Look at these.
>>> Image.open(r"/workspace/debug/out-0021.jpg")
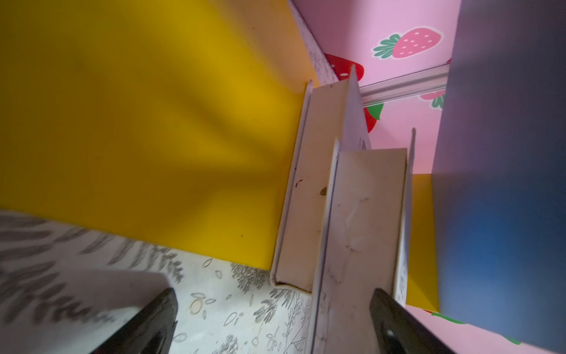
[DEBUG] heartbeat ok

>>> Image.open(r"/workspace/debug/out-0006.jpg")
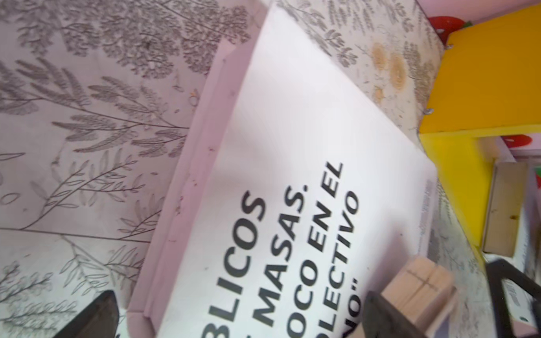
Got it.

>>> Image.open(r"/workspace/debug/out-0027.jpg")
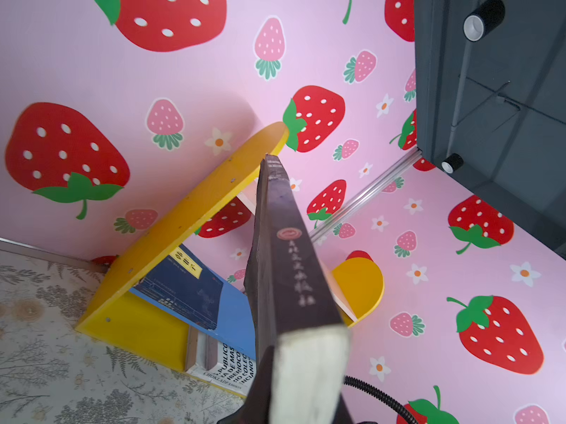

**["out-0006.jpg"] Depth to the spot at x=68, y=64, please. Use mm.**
~104 mm.

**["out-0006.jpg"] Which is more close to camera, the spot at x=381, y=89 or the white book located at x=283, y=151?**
The white book located at x=283, y=151.

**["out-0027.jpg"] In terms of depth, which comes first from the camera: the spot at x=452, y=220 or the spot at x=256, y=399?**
The spot at x=256, y=399.

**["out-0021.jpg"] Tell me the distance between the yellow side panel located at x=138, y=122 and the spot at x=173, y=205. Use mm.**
~33 mm.

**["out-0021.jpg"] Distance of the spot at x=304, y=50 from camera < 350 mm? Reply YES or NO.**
YES.

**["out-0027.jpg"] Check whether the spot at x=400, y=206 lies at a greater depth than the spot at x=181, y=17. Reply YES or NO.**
YES.

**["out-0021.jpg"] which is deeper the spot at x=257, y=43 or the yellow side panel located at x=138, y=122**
The spot at x=257, y=43.

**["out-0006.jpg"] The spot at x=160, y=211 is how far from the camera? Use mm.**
~133 mm.

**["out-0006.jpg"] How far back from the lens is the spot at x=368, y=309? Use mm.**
~97 mm.

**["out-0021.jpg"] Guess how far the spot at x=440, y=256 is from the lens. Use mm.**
~258 mm.

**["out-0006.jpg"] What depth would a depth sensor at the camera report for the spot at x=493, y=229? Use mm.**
~472 mm.

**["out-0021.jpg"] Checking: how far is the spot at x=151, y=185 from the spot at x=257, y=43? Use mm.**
~113 mm.

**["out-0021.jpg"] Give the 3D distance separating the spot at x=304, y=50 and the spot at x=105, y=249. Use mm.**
~216 mm.

